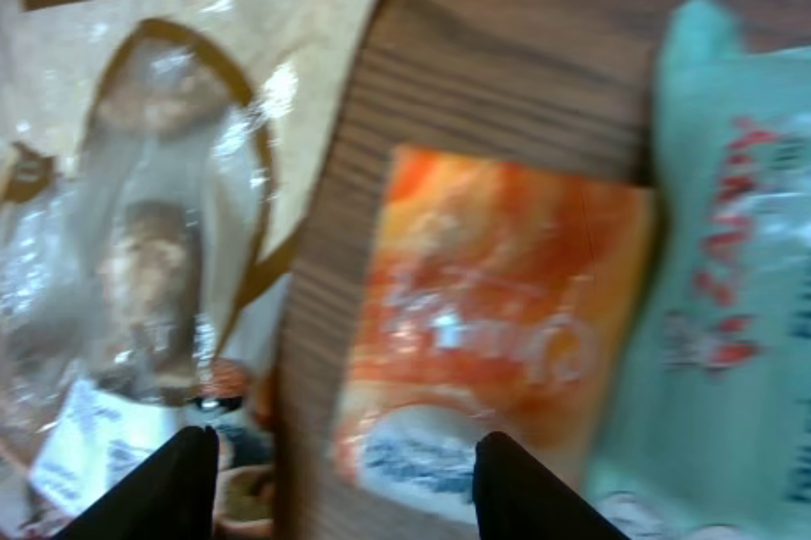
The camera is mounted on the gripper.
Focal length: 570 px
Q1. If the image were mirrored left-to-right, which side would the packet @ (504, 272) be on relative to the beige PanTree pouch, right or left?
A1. Left

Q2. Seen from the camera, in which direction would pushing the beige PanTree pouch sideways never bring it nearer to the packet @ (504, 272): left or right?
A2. Left

